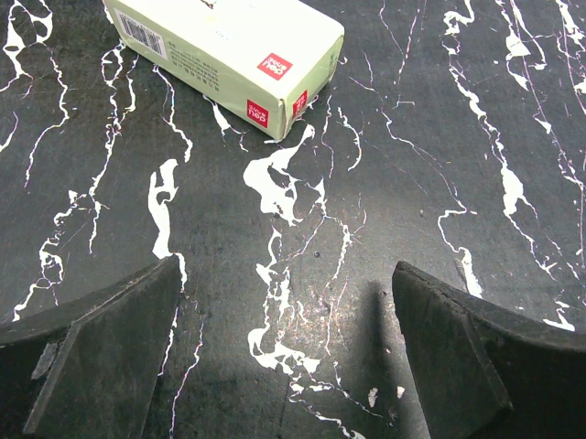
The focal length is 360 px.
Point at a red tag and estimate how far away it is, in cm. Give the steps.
Pixel: (273, 66)
Edge pixels: (265, 59), (285, 73)
Size in pixels = √((285 - 265)² + (73 - 59)²) = 24 px
Real size ≈ 1.1 cm
Depth = focal length · real size / size in pixels = 360 · 1.1 / 24 = 16.5 cm
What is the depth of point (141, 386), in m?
0.112
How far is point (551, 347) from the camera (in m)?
0.061
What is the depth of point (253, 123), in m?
0.184
